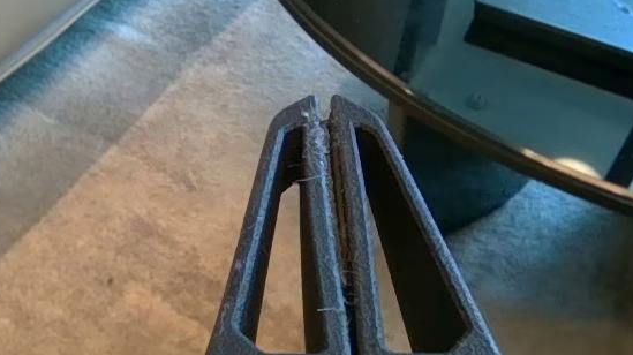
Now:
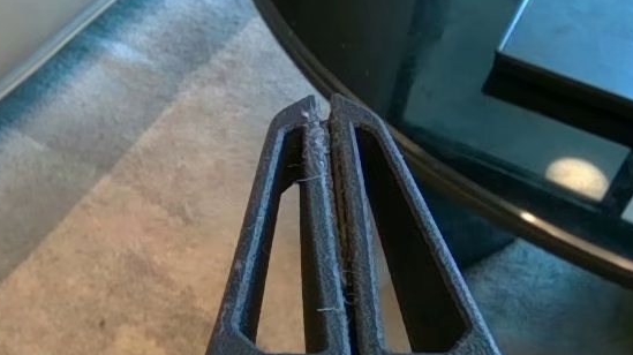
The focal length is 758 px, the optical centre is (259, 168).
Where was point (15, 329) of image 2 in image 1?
[28, 286]
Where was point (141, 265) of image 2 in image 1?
[147, 228]
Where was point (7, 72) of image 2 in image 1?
[20, 46]
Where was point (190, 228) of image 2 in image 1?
[194, 194]
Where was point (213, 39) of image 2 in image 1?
[215, 22]
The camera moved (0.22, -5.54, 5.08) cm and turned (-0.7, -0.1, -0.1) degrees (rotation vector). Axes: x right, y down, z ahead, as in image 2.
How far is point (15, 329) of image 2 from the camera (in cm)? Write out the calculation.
Match in image 1: (28, 286)
Lens distortion: small
Without the rotation = (28, 286) rotated by (0.7, 0.1, 0.1) degrees = (30, 276)
Shift in y = 276 − 329 = -53 px
Pixels from centre = 276 − 168 = 108 px
Depth = (focal length × move down − pixels from centre × move ahead) ÷ shift = (758 × (-5.54) − 108 × 5.08) ÷ (-53) = (-4199.32 − 548.64) ÷ (-53) = -4747.96 ÷ (-53) = 89.6 cm
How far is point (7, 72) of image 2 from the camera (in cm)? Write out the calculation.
Match in image 1: (20, 46)
Lens distortion: small
Without the rotation = (20, 46) rotated by (0.7, 0.1, 0.1) degrees = (21, 36)
Shift in y = 36 − 72 = -36 px
Pixels from centre = 36 − 168 = -132 px
Depth = (focal length × move down − pixels from centre × move ahead) ÷ shift = (758 × (-5.54) − (-132) × 5.08) ÷ (-36) = (-4199.32 − (-670.56)) ÷ (-36) = -3528.76 ÷ (-36) = 98.0 cm
